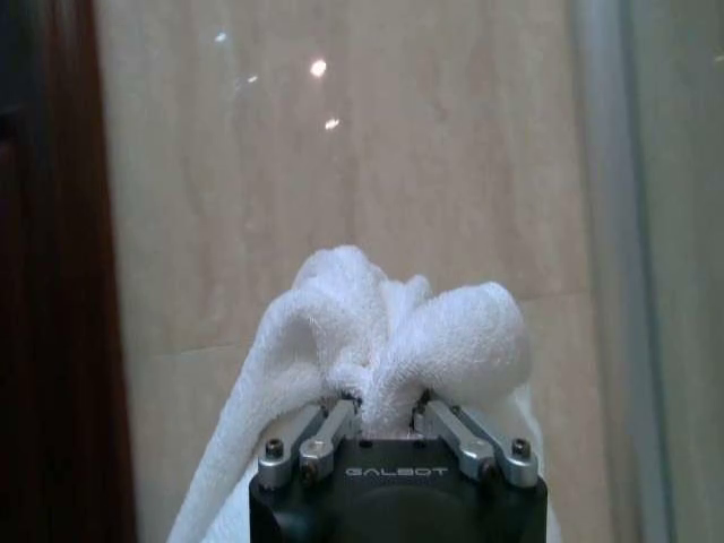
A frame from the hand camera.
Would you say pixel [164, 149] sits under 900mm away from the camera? Yes
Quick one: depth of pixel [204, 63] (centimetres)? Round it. About 44cm
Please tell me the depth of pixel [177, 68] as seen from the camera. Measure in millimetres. About 437mm
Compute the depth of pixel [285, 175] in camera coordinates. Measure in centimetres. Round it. About 43cm
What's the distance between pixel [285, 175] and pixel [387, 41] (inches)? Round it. About 7in
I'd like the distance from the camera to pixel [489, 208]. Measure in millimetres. About 429mm
